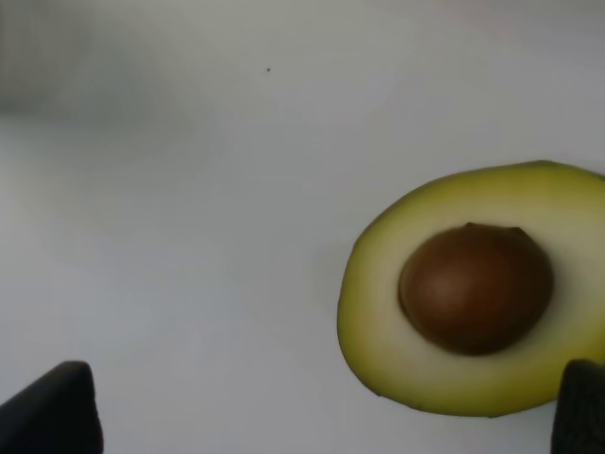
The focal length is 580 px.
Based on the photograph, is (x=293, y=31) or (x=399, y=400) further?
(x=293, y=31)

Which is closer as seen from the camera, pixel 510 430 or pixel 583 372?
pixel 583 372

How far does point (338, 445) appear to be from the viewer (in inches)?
8.38

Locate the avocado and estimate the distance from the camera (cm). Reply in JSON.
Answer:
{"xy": [477, 291], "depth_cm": 14.4}

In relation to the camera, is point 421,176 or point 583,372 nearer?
point 583,372

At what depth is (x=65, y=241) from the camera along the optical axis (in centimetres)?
21.9

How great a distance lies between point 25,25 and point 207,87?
0.222 ft

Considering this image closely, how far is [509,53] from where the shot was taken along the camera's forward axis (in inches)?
6.84

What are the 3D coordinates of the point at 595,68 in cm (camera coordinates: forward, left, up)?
(17.0, -8.4, 4.5)

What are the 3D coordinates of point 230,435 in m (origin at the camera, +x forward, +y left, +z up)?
(0.222, 0.027, -0.079)

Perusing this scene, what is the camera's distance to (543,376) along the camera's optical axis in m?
0.153

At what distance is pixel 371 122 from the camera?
0.186m

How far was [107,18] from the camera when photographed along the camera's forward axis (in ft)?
0.645

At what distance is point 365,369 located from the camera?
16.0cm

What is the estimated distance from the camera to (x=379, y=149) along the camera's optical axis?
18.8cm

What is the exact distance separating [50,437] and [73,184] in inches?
5.17

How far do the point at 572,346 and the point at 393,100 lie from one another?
0.087 meters

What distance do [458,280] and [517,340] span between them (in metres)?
0.023
